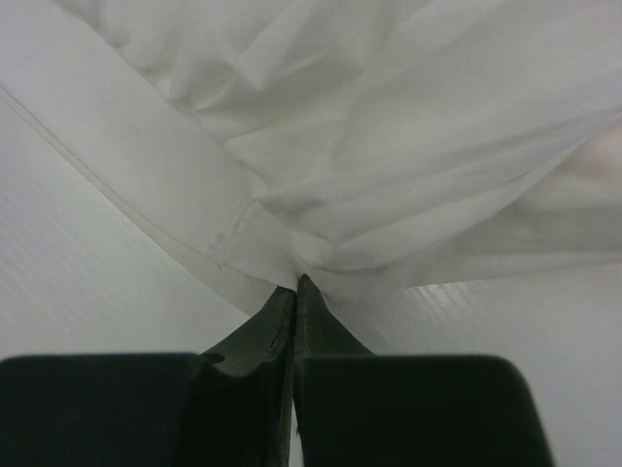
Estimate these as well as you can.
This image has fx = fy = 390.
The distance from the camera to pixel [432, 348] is 15.7 cm.
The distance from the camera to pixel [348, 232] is 14.4 cm.
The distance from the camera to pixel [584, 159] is 13.2 cm.
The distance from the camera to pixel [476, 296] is 15.2 cm.
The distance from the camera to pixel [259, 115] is 14.5 cm.
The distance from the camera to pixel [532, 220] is 13.9 cm.
